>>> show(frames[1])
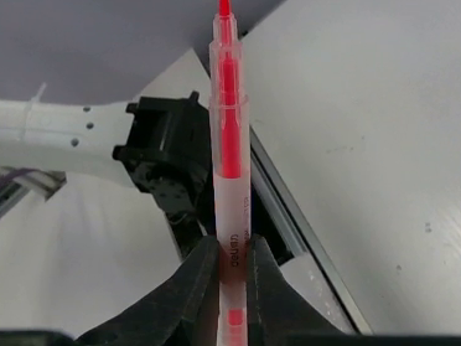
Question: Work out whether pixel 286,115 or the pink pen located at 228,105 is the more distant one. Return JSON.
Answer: {"result": "pixel 286,115"}

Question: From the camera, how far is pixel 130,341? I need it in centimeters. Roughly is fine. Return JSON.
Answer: {"result_cm": 7}

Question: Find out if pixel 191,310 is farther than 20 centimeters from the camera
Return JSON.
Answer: {"result": false}

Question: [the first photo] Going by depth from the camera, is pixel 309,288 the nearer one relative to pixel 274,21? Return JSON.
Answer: {"result": true}

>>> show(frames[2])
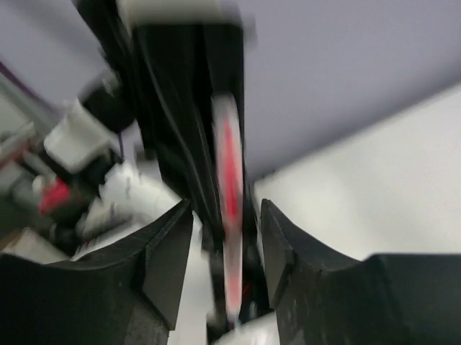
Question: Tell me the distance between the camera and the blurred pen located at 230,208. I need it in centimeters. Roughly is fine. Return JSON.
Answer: {"result_cm": 13}

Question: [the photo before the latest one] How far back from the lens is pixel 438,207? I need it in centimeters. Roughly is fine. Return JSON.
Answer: {"result_cm": 39}

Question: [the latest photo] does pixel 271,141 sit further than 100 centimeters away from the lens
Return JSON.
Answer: {"result": false}

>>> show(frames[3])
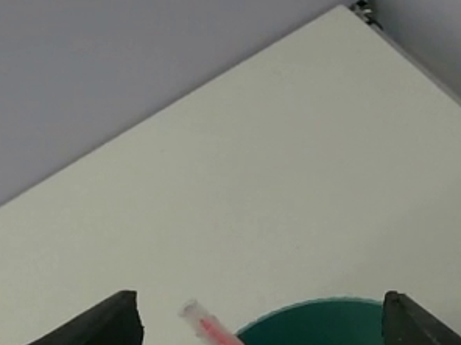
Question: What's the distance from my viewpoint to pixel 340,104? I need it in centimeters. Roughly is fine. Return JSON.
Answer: {"result_cm": 48}

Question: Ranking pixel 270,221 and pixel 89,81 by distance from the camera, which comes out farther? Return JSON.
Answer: {"result": "pixel 89,81"}

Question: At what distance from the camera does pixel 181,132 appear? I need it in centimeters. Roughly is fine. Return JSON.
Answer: {"result_cm": 53}

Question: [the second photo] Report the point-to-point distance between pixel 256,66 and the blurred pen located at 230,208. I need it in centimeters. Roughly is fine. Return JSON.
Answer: {"result_cm": 56}

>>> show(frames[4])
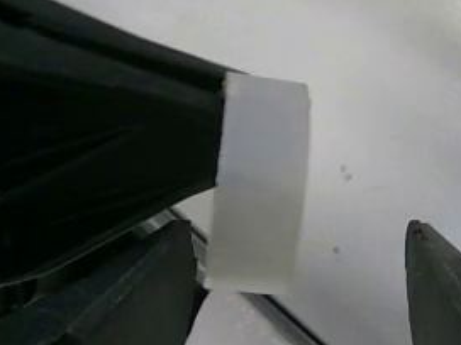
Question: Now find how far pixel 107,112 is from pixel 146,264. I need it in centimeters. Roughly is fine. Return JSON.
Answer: {"result_cm": 6}

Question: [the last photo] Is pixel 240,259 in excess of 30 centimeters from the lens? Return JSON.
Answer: {"result": false}

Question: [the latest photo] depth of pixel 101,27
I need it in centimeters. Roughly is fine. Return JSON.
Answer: {"result_cm": 17}

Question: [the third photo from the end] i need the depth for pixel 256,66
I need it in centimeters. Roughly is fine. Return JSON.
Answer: {"result_cm": 63}

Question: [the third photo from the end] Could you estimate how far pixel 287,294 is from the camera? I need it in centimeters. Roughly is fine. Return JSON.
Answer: {"result_cm": 8}

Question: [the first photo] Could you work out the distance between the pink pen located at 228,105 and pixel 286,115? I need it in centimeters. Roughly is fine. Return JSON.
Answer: {"result_cm": 43}

